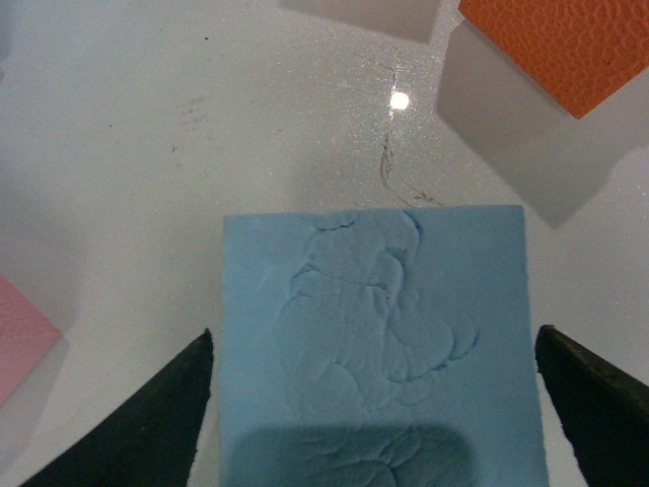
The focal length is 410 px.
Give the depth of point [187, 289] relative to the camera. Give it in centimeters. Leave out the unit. 14.5
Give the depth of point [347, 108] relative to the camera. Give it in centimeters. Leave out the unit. 14.8
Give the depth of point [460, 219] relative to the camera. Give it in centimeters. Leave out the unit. 7.7
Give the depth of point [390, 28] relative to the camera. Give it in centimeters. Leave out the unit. 15.0
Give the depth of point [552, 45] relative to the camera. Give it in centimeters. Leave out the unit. 12.1
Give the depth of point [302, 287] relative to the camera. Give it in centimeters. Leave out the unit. 7.5
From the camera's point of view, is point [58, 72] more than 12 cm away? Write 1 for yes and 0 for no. 1
